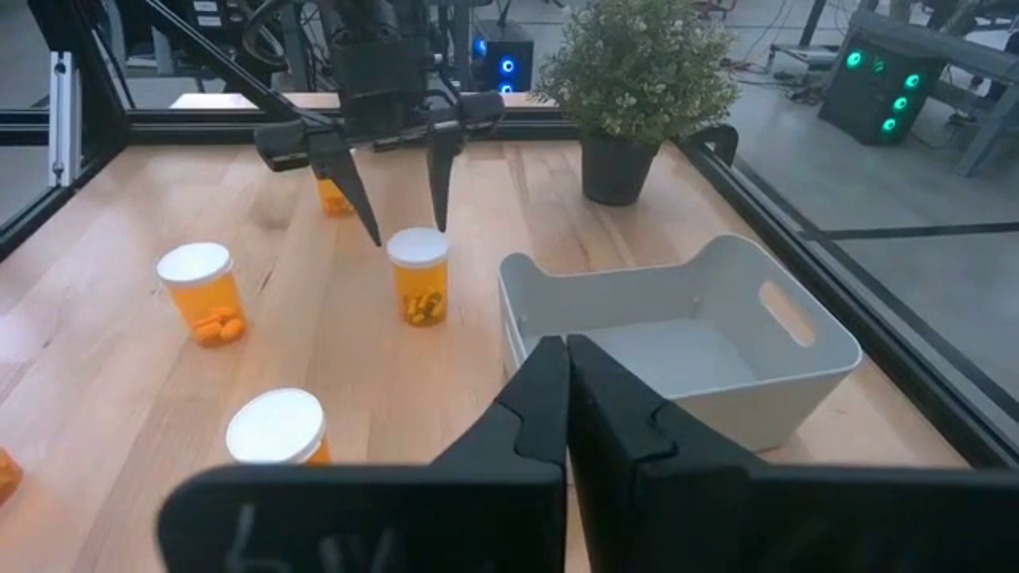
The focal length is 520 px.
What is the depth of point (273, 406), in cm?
26.4
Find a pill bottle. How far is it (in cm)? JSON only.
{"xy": [419, 245], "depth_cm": 38.1}
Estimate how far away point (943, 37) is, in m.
3.246
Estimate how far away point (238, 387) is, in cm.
34.8
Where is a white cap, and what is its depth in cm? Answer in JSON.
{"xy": [277, 427], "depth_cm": 25.2}
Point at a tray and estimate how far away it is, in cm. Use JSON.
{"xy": [680, 319], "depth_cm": 42.0}
